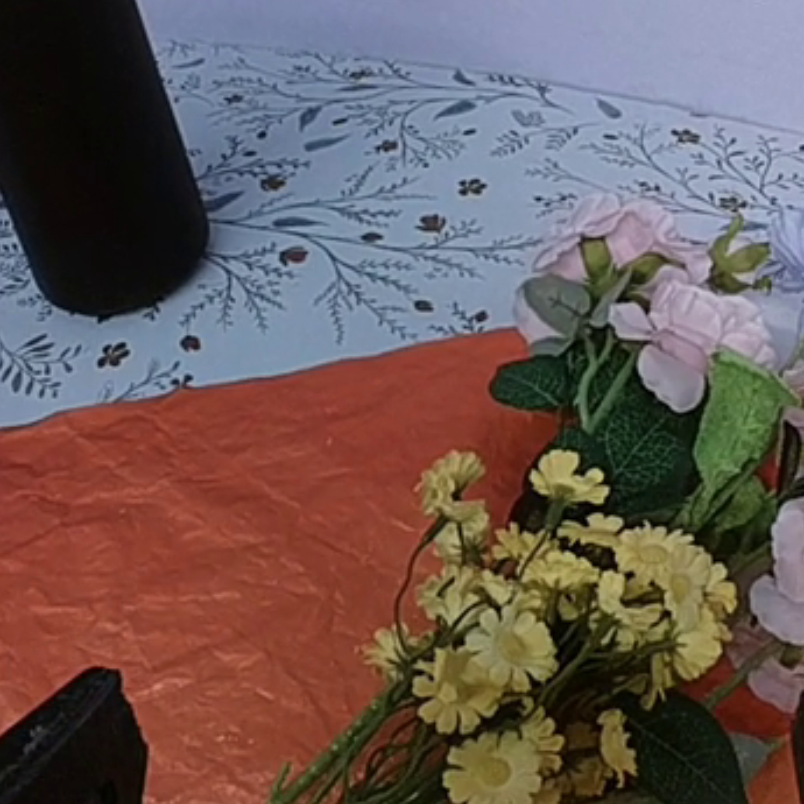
Can you tell me whether moving the gripper 110 millimeters forward would bring its fingertips beyond the black vase? Yes or no?
=> No
Which side of the frame must the black vase be shifted toward so it is in line with the gripper?
=> Right
